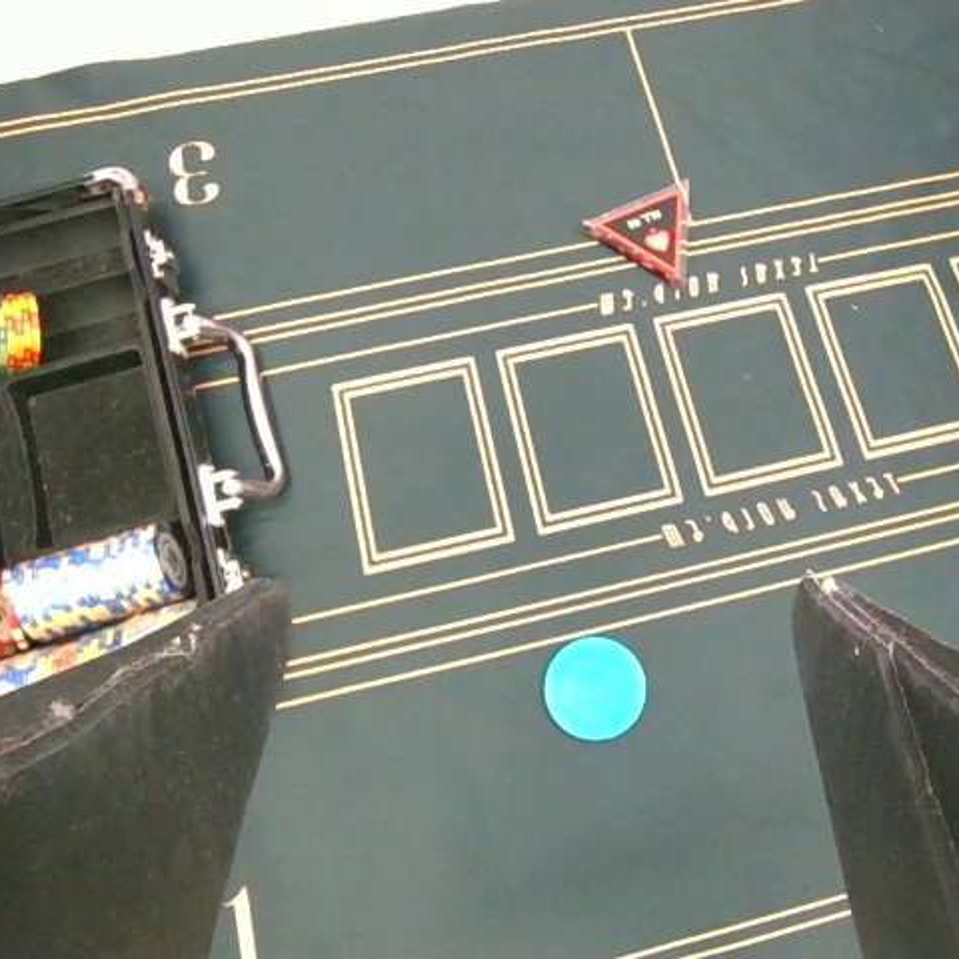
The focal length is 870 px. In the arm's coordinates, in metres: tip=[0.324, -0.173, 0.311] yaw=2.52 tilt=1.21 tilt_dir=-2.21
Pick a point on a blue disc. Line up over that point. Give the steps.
Blue disc: pixel (594, 678)
Spot straight below the gripper: (540, 725)
Gap right in the picture: about 0.026 m
Gap up in the picture: about 0.022 m
Picture right, in the arm's axes = (cos(yaw), sin(yaw)) = (cos(2.52), sin(2.52)) = (-0.813, 0.582)
Picture up, in the arm's axes = (-sin(yaw), cos(yaw)) = (-0.582, -0.813)
Move = gap right * picture right + gap up * picture up = 0.026 * (-0.813, 0.582) + 0.022 * (-0.582, -0.813) = (-0.034, -0.003) m
Goal = tip + move = (0.324, -0.173) + (-0.034, -0.003) = (0.290, -0.176) m
Length of the move = sqrt((-0.034)^2 + (-0.003)^2) = 0.034 m
Lined up already (within 0.02 m)? 0.034 >= 0.02, so no
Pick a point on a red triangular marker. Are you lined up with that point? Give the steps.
Red triangular marker: pixel (640, 228)
Spot straight below the gripper: (540, 725)
Gap right in the picture: about 0.054 m
Gap up in the picture: about 0.278 m
Picture right, in the arm's axes = (cos(yaw), sin(yaw)) = (cos(2.52), sin(2.52)) = (-0.813, 0.582)
Picture up, in the arm's axes = (-sin(yaw), cos(yaw)) = (-0.582, -0.813)
Move = gap right * picture right + gap up * picture up = 0.054 * (-0.813, 0.582) + 0.278 * (-0.582, -0.813) = (-0.206, -0.195) m
Goal = tip + move = (0.324, -0.173) + (-0.206, -0.195) = (0.118, -0.368) m
Length of the move = sqrt((-0.206)^2 + (-0.195)^2) = 0.284 m
Lined up (within 0.02 m)? 0.284 >= 0.02, so no
